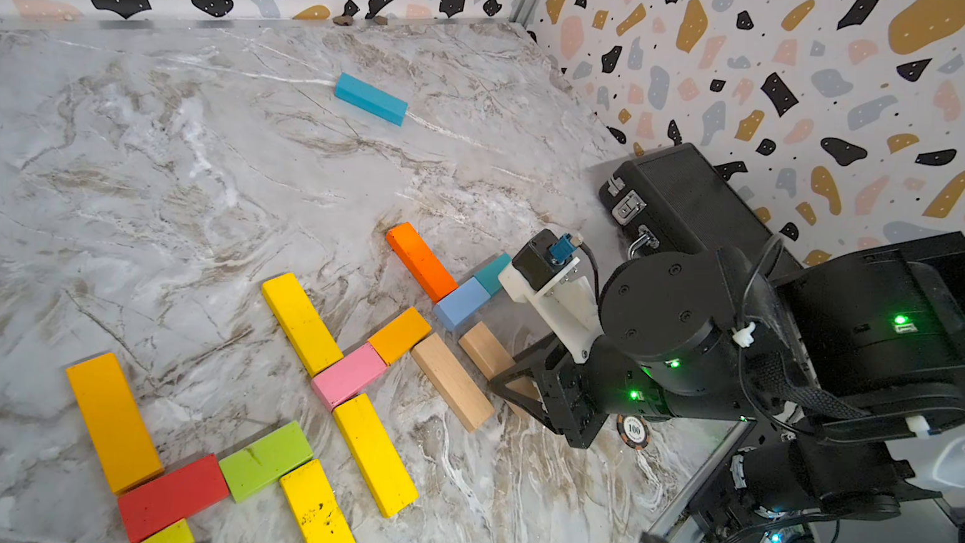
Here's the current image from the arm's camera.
Q: What gripper opening do I need for the red block @ (181,492) (cm)?
A: 3.0 cm or so.
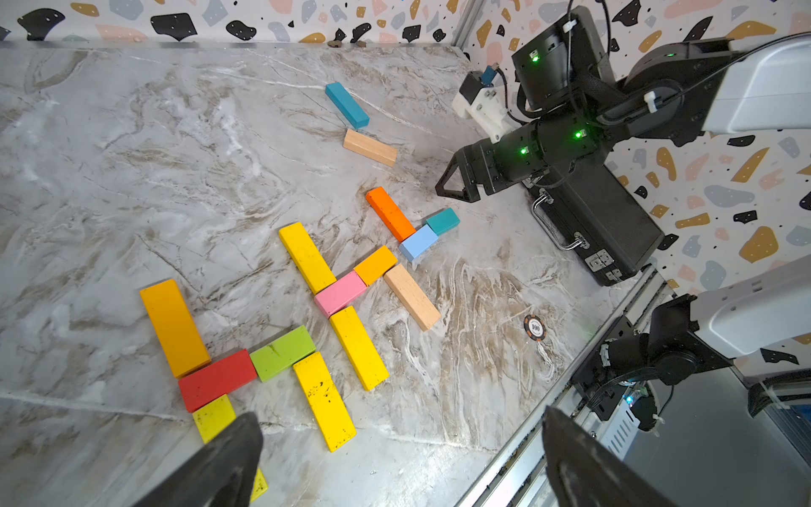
Q: What gripper opening do I need for the yellow block @ (311,370) (cm)?
A: 3.0 cm or so.
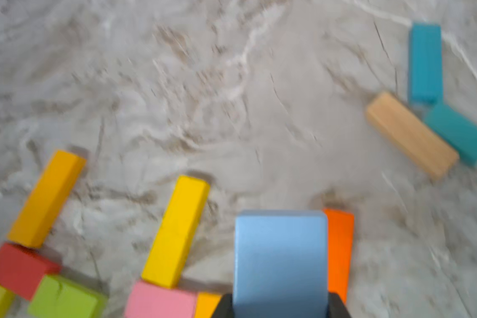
Q: What gripper opening do I need for the light blue block @ (425,79) (cm)?
A: 3.3 cm or so.
